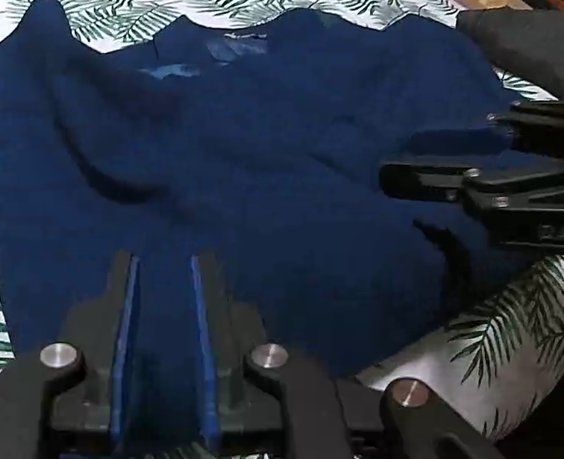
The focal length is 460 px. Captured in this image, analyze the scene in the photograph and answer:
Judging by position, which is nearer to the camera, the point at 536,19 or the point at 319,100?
the point at 319,100

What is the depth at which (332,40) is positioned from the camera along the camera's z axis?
41.0 cm

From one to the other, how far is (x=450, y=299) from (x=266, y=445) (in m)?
0.177

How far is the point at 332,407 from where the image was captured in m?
0.074

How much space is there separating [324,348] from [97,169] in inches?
5.59

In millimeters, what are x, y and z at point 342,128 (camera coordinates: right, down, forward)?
(42, -67, 306)

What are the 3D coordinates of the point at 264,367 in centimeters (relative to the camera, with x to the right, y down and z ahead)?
(-0.2, 2.5, 8.1)

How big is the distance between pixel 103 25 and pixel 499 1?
0.675 meters

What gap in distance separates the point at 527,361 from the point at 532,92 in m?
0.371

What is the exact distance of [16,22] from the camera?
14.90 inches

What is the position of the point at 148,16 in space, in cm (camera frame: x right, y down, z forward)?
(-13.8, -23.0, 44.0)

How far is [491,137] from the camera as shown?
0.751 ft

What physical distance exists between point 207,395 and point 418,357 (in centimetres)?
18.2

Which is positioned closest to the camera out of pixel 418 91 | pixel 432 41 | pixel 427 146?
pixel 427 146

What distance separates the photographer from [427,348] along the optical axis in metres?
0.237

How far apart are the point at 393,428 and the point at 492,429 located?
19.6cm

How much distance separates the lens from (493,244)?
0.166 m

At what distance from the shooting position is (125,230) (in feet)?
0.676

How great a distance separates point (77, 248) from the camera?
19.3 cm

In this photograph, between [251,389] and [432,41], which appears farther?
[432,41]

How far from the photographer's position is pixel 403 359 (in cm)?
22.9

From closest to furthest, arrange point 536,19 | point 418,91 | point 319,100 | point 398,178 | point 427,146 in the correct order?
point 398,178
point 427,146
point 319,100
point 418,91
point 536,19
